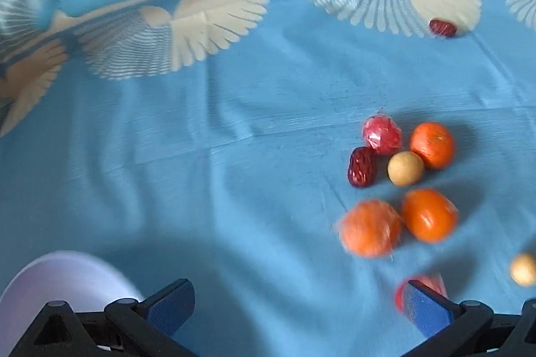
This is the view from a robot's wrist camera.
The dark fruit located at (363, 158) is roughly 21 mm across.
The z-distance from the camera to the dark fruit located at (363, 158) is 230 mm.
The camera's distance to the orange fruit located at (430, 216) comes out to 200 mm.
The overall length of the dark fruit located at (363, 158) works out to 31 mm.
